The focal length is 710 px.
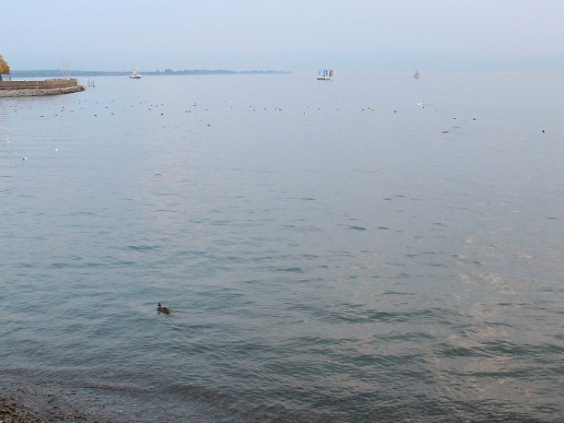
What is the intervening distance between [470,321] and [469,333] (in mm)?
916

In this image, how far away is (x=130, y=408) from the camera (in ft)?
50.8

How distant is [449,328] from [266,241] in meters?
11.5

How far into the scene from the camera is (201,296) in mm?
23077

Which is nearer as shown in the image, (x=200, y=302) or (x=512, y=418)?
(x=512, y=418)

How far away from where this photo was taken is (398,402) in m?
15.8

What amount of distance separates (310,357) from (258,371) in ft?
5.06

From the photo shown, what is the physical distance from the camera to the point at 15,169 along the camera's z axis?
2090 inches

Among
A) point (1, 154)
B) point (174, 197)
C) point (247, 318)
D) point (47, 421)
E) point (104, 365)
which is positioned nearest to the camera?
point (47, 421)

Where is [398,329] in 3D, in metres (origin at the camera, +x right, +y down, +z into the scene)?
(3.28, 3.31, 20.05)

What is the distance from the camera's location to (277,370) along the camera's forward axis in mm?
17547

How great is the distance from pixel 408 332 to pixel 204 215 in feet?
58.1

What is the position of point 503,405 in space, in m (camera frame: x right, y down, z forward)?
(4.84, 4.22, 15.54)

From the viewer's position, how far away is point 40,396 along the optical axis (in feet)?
52.7

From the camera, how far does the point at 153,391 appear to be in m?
16.4

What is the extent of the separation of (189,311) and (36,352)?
182 inches

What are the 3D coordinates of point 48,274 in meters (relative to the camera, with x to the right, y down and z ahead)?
(-8.24, 2.21, 25.76)

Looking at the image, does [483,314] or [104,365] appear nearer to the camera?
[104,365]

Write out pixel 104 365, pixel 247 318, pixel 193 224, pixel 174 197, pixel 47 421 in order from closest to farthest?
pixel 47 421
pixel 104 365
pixel 247 318
pixel 193 224
pixel 174 197

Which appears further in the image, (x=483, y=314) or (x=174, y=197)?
(x=174, y=197)

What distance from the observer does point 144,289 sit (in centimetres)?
2379

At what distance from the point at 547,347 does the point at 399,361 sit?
4.09m

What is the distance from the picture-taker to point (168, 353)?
18621mm
